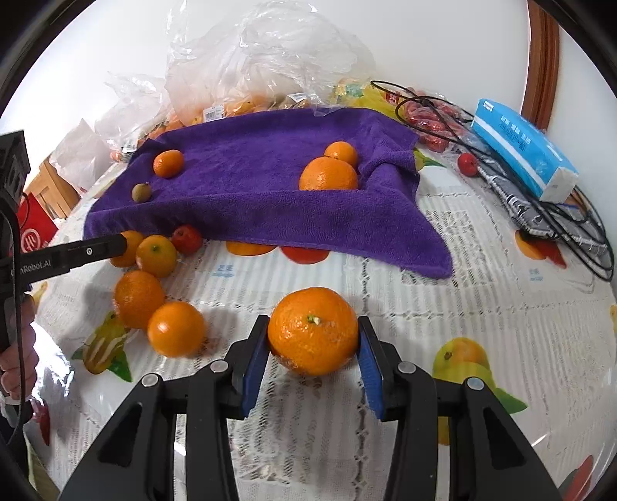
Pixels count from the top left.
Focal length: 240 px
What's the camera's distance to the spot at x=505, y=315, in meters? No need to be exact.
0.12 m

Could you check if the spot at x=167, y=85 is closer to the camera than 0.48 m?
yes

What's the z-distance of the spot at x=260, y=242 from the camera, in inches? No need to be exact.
7 in

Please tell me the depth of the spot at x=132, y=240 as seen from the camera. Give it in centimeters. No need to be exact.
16 cm

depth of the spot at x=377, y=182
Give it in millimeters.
151 mm

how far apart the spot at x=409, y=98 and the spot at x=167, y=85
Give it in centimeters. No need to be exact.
36 cm

